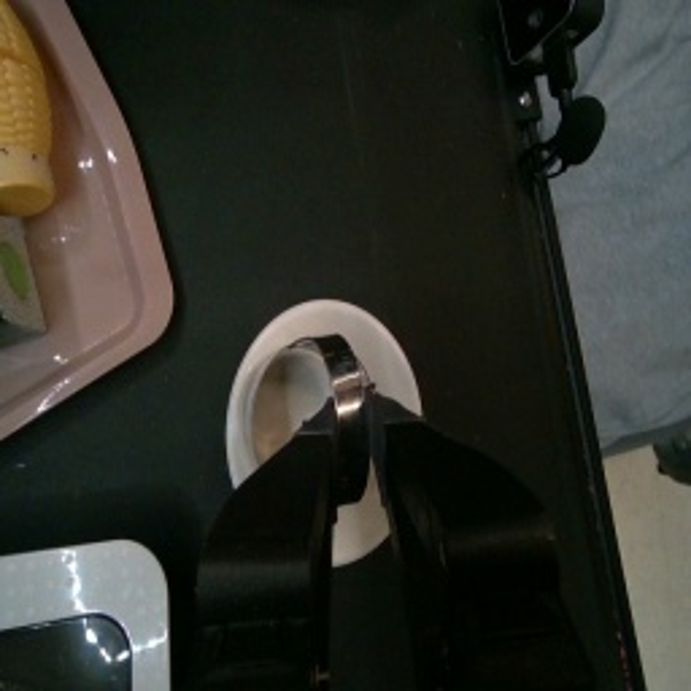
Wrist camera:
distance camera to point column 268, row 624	6.9 centimeters
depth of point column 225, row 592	6.9 centimeters
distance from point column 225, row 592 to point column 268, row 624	0.8 centimeters
